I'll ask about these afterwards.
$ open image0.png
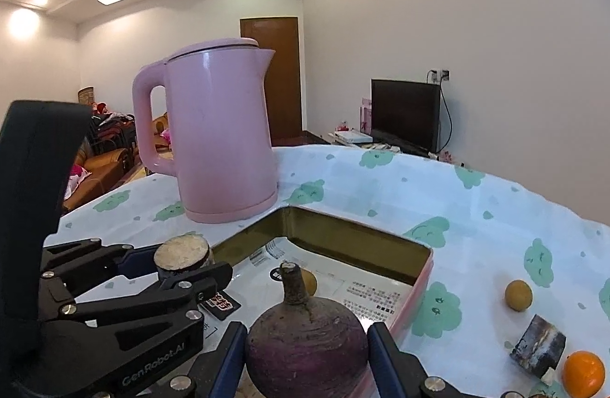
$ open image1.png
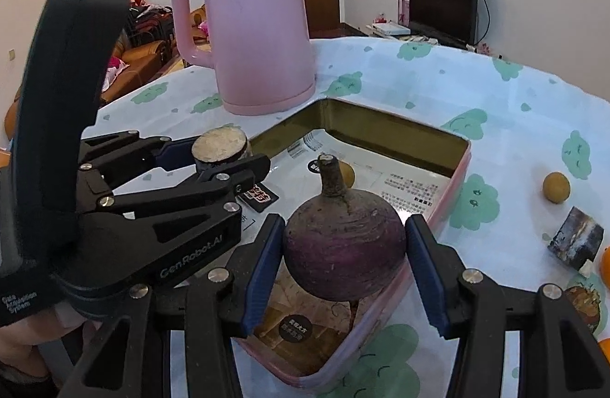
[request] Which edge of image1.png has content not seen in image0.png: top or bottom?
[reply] Bottom
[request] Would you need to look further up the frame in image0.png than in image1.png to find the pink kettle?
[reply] No
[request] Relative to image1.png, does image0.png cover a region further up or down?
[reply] Up
